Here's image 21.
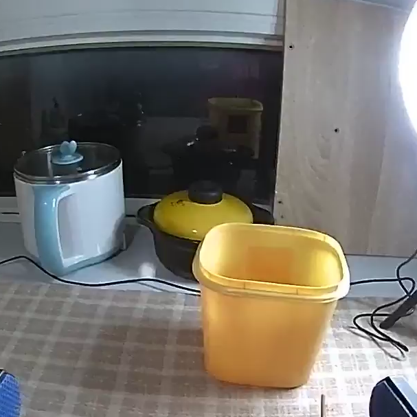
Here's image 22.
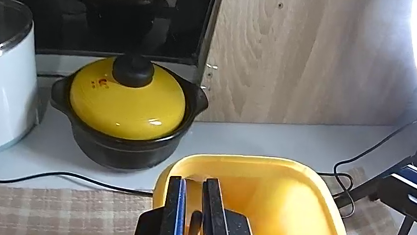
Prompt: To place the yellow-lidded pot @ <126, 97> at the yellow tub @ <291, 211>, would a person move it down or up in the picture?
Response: down

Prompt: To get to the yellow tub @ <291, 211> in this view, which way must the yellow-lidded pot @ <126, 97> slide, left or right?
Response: right

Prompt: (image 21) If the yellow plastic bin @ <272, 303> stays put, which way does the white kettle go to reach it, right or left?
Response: right

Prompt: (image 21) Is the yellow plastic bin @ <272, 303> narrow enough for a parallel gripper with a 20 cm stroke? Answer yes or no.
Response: yes

